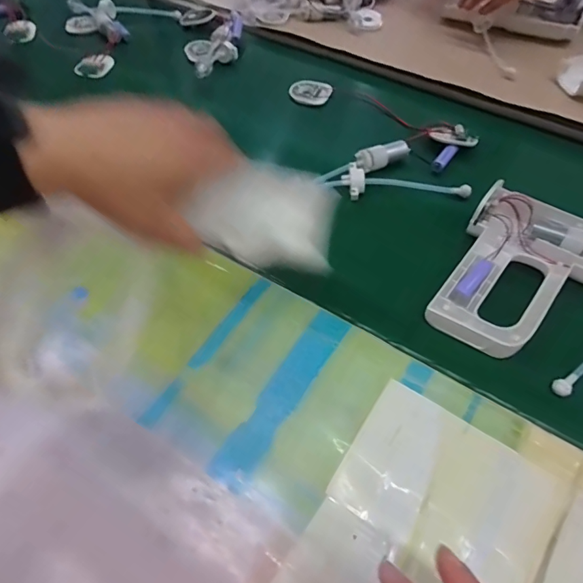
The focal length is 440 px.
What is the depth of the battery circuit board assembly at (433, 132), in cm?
56.0
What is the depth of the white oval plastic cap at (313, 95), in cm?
62.6
